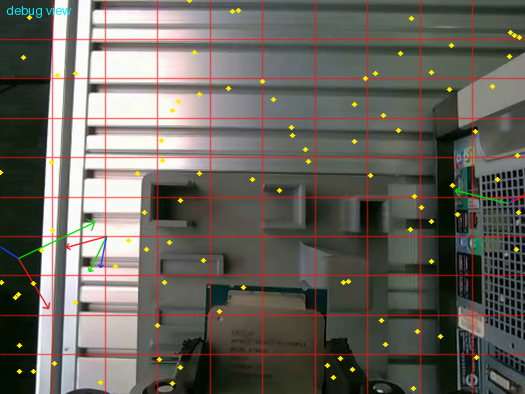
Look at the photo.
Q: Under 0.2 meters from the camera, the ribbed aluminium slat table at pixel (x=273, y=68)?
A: Nope.
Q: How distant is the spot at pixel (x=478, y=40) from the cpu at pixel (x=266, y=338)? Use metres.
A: 0.370 meters.
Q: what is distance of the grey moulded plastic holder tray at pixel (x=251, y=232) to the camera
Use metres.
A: 0.374 meters.
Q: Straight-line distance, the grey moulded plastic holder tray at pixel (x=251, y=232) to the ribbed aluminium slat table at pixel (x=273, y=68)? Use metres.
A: 0.152 meters.
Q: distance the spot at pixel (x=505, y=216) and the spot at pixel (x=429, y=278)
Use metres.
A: 0.104 meters.
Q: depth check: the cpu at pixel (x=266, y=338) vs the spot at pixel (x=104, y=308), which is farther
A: The spot at pixel (x=104, y=308).
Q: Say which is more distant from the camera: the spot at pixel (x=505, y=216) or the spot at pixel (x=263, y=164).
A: The spot at pixel (x=263, y=164).
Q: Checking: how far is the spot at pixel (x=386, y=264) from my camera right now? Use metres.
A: 0.380 meters.
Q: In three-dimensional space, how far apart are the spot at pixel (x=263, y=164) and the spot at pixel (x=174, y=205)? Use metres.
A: 0.087 meters.
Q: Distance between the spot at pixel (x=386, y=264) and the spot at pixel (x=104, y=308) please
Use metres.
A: 0.253 meters.
